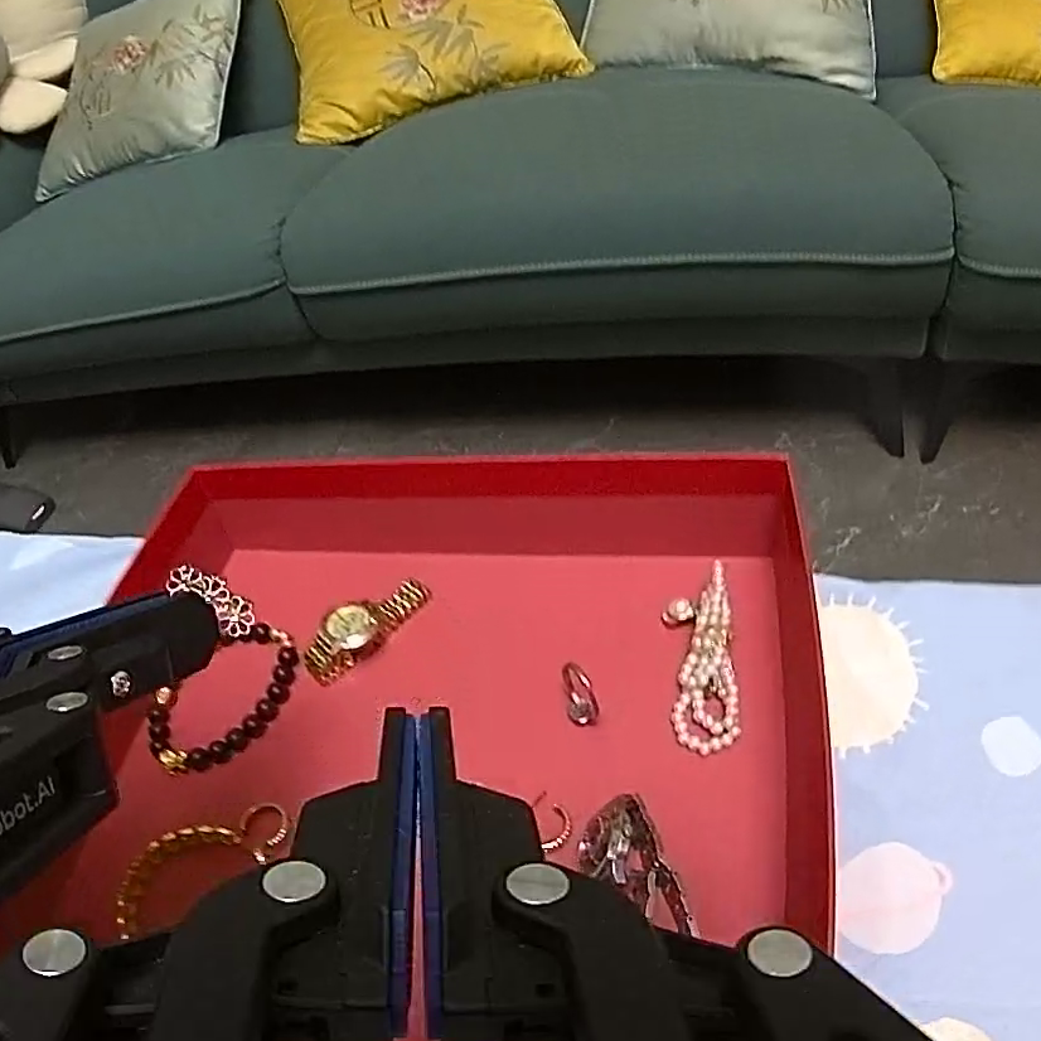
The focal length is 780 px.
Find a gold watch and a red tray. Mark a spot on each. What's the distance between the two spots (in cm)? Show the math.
Gold watch: pixel (356, 626), depth ≈ 28.2 cm
Red tray: pixel (545, 565), depth ≈ 30.0 cm
Gap in the image plane ≈ 7.5 cm
Depth gap = 30.0 - 28.2 = 1.8 cm
Straight-line distance = √(gap in the image plane² + depth gap²) = √(7.5² + 1.8²) = 7.7 cm
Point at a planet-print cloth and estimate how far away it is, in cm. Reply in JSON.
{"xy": [1035, 798], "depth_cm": 17.4}
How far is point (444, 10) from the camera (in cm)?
91.6
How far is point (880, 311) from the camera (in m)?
0.652
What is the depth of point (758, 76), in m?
0.806
